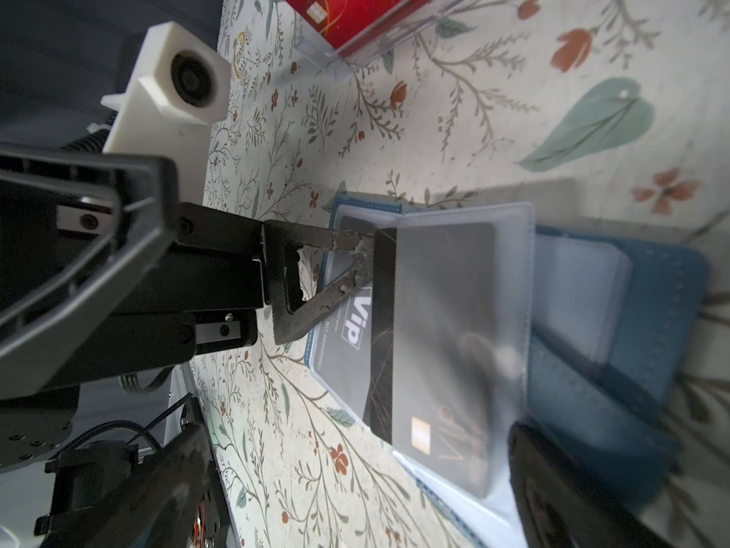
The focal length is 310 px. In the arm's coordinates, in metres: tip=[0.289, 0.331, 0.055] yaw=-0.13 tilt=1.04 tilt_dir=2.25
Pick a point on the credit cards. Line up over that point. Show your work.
Credit cards: at (440, 322)
Where the gripper would land: (427, 420)
Error right in the picture ~ 0.010 m
Error up in the picture ~ 0.034 m
Picture right, in the arm's axes = (cos(yaw), sin(yaw)) = (cos(-0.13), sin(-0.13)) = (0.992, -0.130)
Picture up, in the arm's axes = (-sin(yaw), cos(yaw)) = (0.130, 0.992)
Move = error right * picture right + error up * picture up = 0.010 * (0.992, -0.130) + 0.034 * (0.130, 0.992) = (0.014, 0.032) m
New position = tip + move = (0.289, 0.331) + (0.014, 0.032) = (0.303, 0.363) m
Distance to move = sqrt(0.014**2 + 0.032**2) = 0.035 m
Lined up to begin with (within 0.02 m)? 0.035 >= 0.02, so no
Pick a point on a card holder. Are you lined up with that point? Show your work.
Card holder: at (630, 304)
Where the gripper would land: (427, 420)
Error right in the picture ~ 0.063 m
Error up in the picture ~ 0.037 m
Picture right, in the arm's axes = (cos(yaw), sin(yaw)) = (cos(-0.13), sin(-0.13)) = (0.992, -0.130)
Picture up, in the arm's axes = (-sin(yaw), cos(yaw)) = (0.130, 0.992)
Move = error right * picture right + error up * picture up = 0.063 * (0.992, -0.130) + 0.037 * (0.130, 0.992) = (0.067, 0.029) m
New position = tip + move = (0.289, 0.331) + (0.067, 0.029) = (0.356, 0.360) m
Distance to move = sqrt(0.067**2 + 0.029**2) = 0.073 m
Lined up (within 0.02 m)? 0.073 >= 0.02, so no
